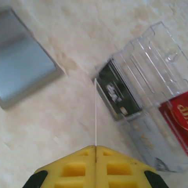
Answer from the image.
The white card near (x=95, y=113) lies at roughly 25.5 cm from the camera.
The distance between the lens and the spot at pixel (x=21, y=12) is 28.1 cm.
The distance from the camera to the spot at pixel (x=53, y=45) is 27.6 cm.
Of the spot at pixel (x=48, y=73) and the spot at pixel (x=121, y=58), nearest the camera position is the spot at pixel (x=48, y=73).
